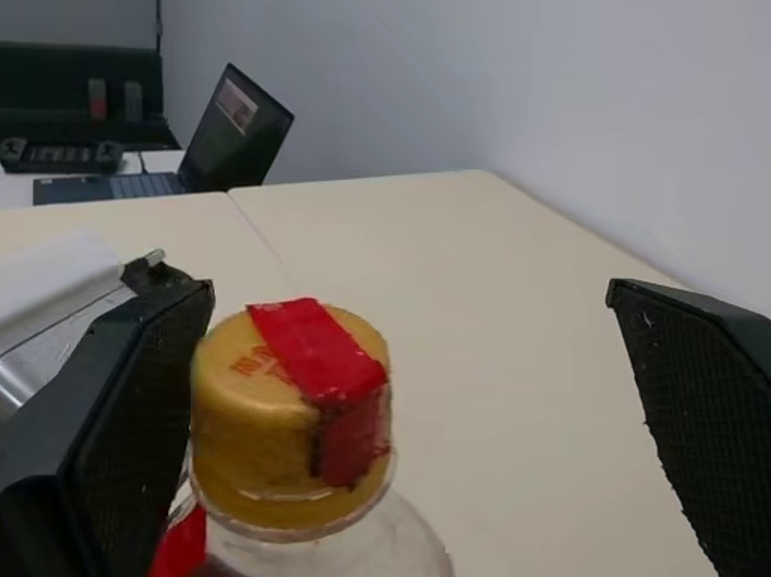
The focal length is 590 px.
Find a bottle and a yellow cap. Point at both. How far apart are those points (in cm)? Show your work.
Bottle: pixel (306, 525), depth ≈ 7.7 cm
Yellow cap: pixel (254, 424), depth ≈ 7.0 cm
Gap in the image plane ≈ 1.6 cm
Depth gap = 7.7 − 7.0 = 0.7 cm
Straight-line distance = √(gap in the image plane² + depth gap²) = √(1.6² + 0.7²) = 1.7 cm
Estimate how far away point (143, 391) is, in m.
0.071
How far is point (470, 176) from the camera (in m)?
0.819
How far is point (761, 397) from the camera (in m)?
0.065
